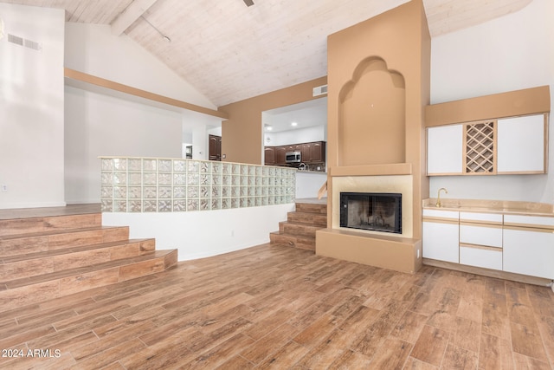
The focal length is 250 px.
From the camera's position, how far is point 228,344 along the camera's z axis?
1.82 meters

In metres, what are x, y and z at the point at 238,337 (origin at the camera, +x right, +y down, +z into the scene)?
(-0.29, 1.16, 1.90)

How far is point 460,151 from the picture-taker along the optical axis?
3688 mm

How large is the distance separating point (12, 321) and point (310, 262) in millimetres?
3181

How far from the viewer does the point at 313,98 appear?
19.0ft

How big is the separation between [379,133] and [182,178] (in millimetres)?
3214

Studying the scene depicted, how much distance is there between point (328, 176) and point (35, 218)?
420 centimetres

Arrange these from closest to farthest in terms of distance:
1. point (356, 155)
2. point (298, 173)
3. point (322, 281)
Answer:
point (322, 281)
point (356, 155)
point (298, 173)

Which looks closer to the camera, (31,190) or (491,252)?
(491,252)

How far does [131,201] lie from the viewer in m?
3.65

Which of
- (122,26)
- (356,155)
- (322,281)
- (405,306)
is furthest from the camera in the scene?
(122,26)

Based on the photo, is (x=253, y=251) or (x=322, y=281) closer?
(x=322, y=281)

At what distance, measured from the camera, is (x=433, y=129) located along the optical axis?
12.7 feet

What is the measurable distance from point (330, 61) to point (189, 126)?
5.70 metres

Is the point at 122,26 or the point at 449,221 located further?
the point at 122,26

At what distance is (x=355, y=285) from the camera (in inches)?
115

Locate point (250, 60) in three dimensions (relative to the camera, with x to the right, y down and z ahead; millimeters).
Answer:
(-597, -2820, 5660)

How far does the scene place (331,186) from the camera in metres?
4.38

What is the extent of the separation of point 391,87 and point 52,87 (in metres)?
6.04

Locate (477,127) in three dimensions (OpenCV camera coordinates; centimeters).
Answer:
(288, -82, 360)

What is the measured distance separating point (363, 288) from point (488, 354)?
1184mm

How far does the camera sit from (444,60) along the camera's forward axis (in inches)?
162

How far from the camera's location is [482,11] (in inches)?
143
